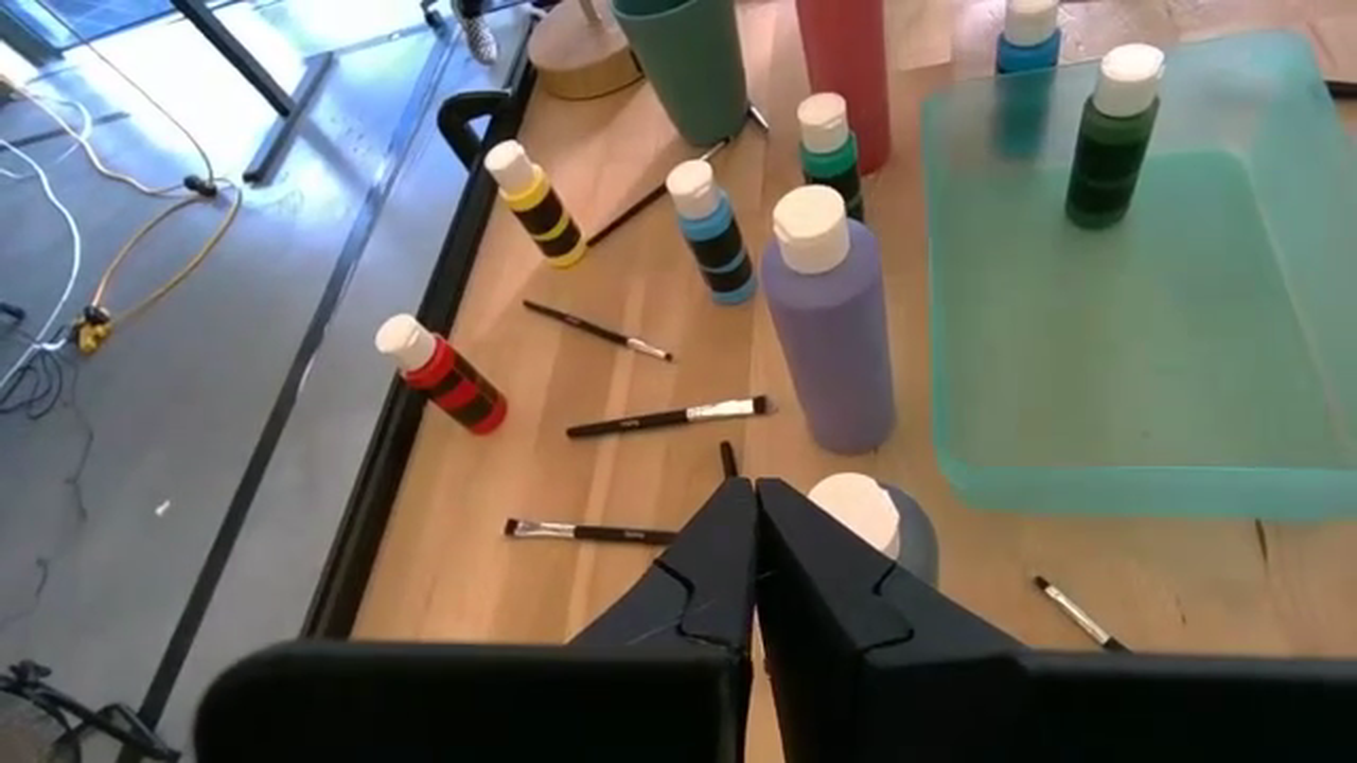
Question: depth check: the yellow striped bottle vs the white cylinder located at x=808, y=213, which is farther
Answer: The yellow striped bottle.

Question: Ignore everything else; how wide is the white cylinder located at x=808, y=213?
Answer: 0.026 meters.

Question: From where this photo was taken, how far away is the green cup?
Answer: 0.454 meters.

